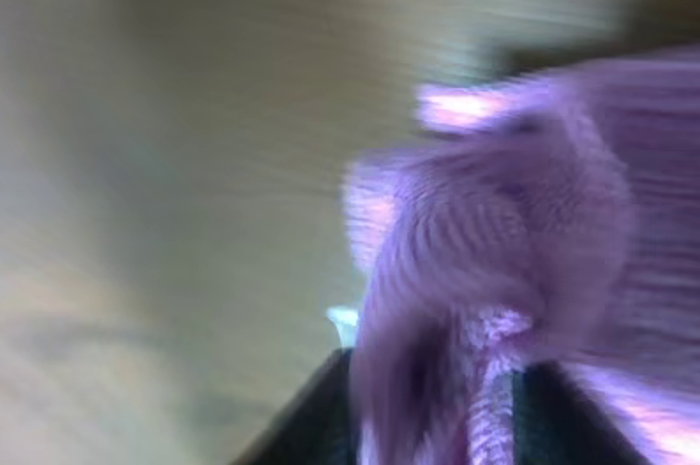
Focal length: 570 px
**Question:** What's the distance between the gripper's fingertips and the cloth at (x=692, y=221) in mm?
**Answer:** approx. 63 millimeters

